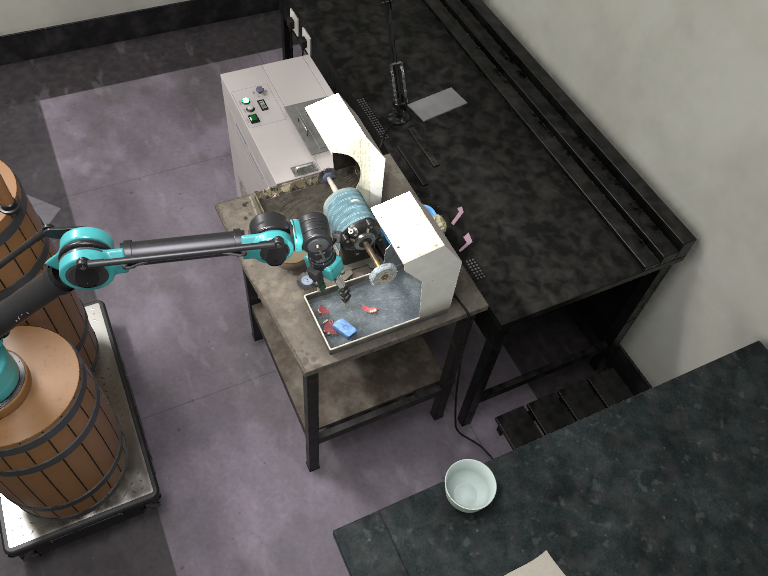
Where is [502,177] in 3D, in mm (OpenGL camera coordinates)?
(400, 373, -2372)

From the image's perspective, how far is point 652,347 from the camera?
2.561 metres

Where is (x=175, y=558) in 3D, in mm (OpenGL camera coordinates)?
(-686, -890, -2310)

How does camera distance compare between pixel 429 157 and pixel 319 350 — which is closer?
pixel 319 350

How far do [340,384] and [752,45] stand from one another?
5.214 feet

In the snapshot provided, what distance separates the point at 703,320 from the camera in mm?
2277

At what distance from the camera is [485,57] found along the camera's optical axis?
2.716 metres

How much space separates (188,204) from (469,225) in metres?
1.519

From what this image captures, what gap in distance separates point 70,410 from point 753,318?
1.938m

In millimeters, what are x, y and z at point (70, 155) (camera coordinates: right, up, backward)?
(-1482, 626, -3319)

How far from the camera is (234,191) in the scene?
10.706ft

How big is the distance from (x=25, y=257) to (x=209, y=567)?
3.760ft

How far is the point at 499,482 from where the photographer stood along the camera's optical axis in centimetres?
176.0

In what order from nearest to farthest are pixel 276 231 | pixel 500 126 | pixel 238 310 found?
1. pixel 276 231
2. pixel 500 126
3. pixel 238 310

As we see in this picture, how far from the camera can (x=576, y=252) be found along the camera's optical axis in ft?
7.228

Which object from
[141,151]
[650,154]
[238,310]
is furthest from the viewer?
[141,151]

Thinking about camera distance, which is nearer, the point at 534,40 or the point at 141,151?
the point at 534,40

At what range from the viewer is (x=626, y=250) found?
2.223m

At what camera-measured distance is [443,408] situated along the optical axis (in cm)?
260.8

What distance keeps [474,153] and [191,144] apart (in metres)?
1.612

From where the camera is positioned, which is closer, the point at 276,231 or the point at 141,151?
the point at 276,231

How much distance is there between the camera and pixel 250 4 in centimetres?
400.4

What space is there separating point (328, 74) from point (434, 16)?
20.37 inches
